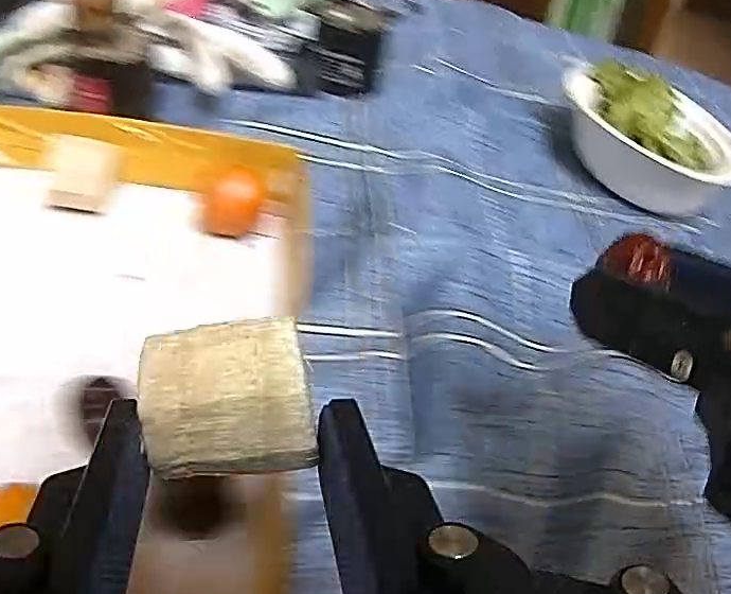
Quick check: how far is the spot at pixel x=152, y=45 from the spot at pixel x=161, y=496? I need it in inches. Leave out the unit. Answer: 10.5
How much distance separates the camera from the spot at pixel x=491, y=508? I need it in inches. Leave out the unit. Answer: 9.2
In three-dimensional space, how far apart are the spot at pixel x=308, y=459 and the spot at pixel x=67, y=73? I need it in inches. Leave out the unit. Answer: 12.2
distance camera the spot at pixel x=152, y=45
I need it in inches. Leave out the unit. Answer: 13.5
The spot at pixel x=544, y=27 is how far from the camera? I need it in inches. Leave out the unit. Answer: 24.7
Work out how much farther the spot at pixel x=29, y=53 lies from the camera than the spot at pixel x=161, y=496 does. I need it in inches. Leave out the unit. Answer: 6.0
